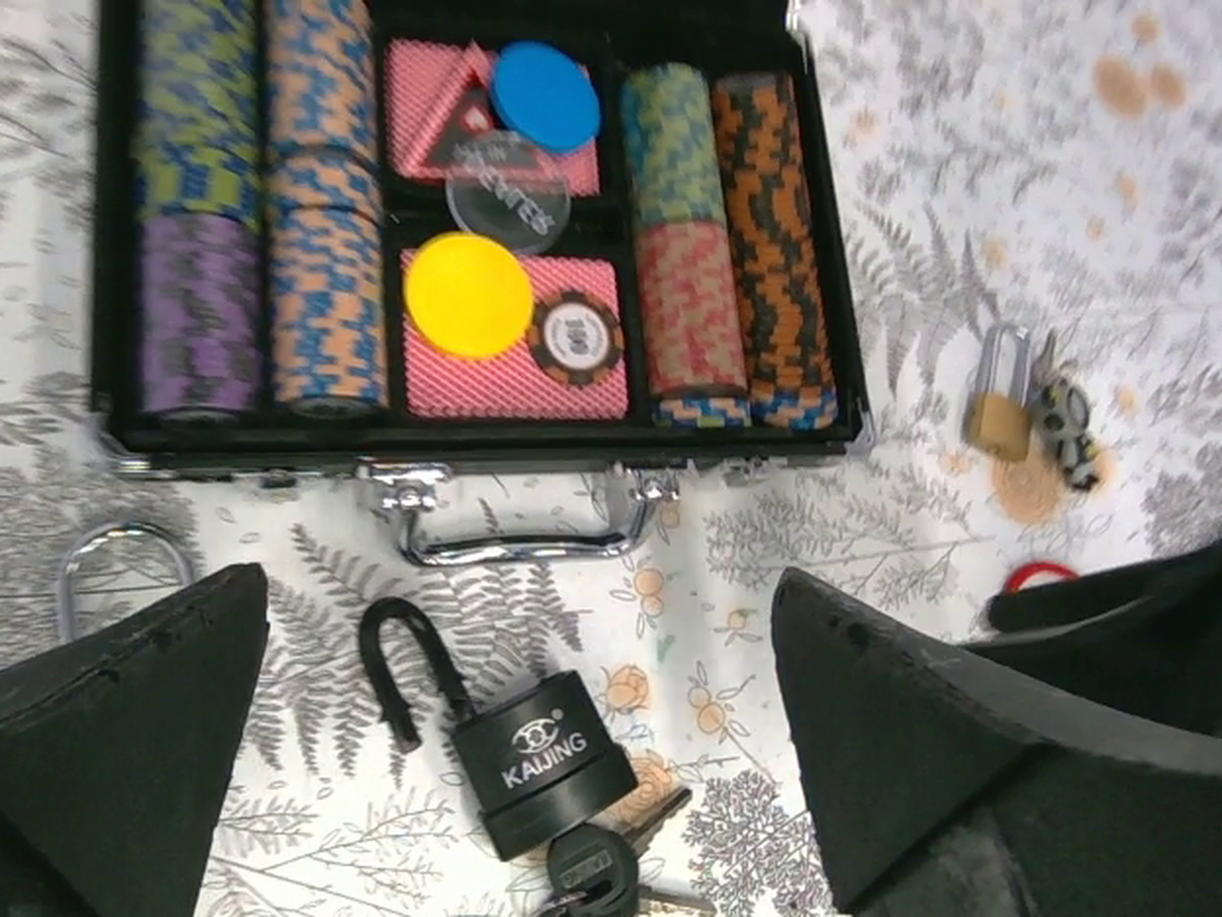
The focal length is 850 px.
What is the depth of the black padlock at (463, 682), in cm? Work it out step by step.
Physical size ≈ 10.4 cm
Edges: (388, 598), (586, 820)
Apparent size = sqrt((586 - 388)^2 + (820 - 598)^2) = 297 px
Distance from the camera = focal length * physical size / apparent size = 850 * 10.4 / 297 = 29.8 cm
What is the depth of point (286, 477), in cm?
28.2
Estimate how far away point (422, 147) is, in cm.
33.8
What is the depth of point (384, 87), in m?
0.34
